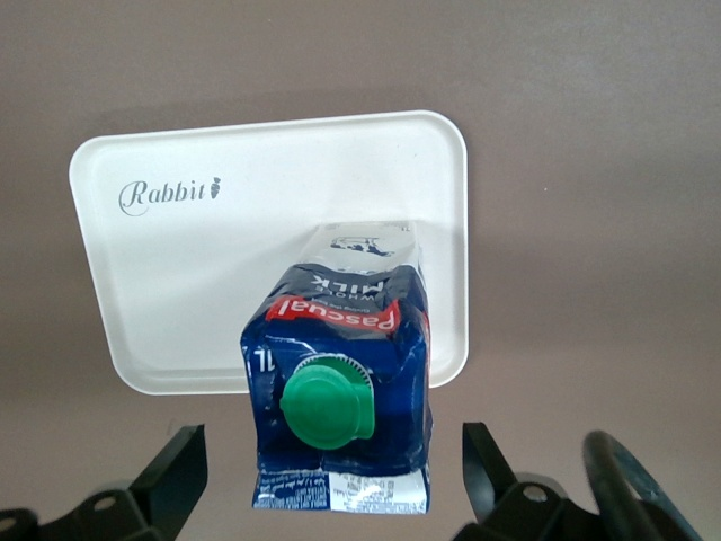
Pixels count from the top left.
The distance from the gripper fingertips to the green cap is what, in centimeters? No need to be exact. Say it as you would aloud.

two centimetres

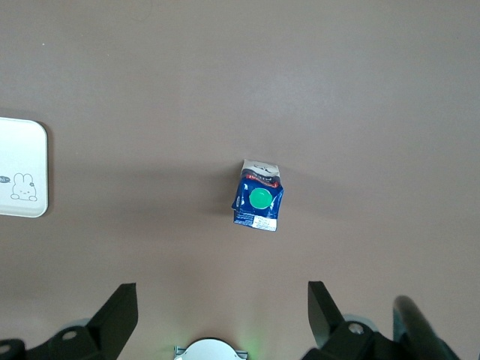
The distance from the gripper fingertips to the green cap is what, in centimeters? No need to be exact. Say it as you would aloud.

twenty-nine centimetres

